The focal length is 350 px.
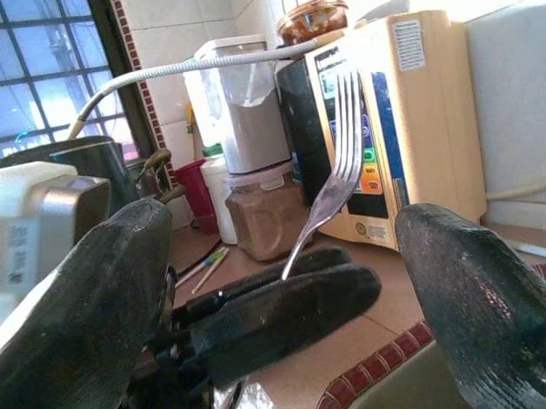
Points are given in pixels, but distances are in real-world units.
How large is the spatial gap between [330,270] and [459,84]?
0.390 metres

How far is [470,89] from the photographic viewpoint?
0.450 metres

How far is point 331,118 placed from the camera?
47.2 centimetres

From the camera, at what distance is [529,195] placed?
1.463ft

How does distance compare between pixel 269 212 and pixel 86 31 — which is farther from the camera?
pixel 86 31

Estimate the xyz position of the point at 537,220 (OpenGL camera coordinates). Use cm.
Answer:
(34.3, -2.0, -44.7)

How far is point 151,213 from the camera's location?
0.289ft

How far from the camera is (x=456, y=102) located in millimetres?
421

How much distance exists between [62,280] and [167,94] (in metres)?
0.974

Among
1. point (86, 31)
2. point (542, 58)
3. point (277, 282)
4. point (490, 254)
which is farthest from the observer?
point (86, 31)

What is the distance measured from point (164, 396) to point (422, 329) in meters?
0.288

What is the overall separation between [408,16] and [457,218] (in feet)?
1.207

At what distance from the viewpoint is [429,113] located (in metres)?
0.394

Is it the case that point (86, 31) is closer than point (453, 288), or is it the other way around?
point (453, 288)

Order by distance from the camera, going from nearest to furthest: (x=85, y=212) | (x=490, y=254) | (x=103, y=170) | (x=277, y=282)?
1. (x=490, y=254)
2. (x=85, y=212)
3. (x=277, y=282)
4. (x=103, y=170)

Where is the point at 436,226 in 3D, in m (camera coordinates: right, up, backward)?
(0.038, -0.005, -0.080)

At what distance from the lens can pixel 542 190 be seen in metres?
0.430

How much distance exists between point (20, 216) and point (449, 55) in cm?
45.7

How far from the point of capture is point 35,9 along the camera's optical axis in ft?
2.907

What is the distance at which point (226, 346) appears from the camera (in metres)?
0.126

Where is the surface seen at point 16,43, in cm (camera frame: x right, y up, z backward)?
(-66.4, 41.6, -88.2)

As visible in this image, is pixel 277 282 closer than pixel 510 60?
Yes

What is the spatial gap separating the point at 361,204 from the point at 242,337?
373 mm
